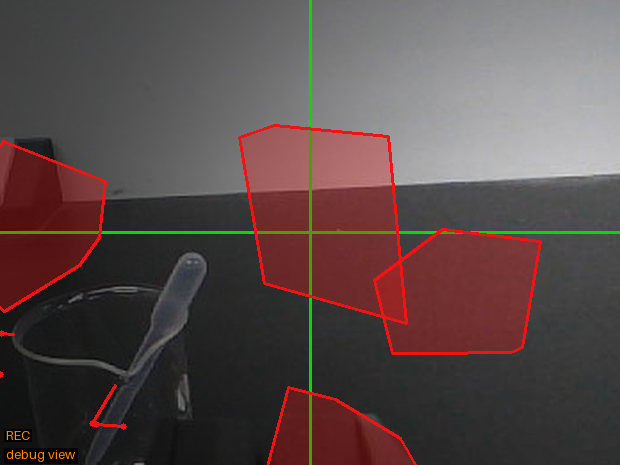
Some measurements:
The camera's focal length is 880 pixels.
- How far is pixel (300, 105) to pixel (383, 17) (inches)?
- 4.4 in
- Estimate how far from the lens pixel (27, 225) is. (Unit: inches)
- 31.7 in
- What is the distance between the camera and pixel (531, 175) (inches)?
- 33.9 in
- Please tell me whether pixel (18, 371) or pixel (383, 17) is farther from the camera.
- Pixel (383, 17)
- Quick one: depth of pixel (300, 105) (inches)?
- 33.4 in
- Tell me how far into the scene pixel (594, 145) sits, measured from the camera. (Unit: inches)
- 33.7 in
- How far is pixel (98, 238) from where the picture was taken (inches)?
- 30.4 in
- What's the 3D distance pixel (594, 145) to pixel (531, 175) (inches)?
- 2.5 in
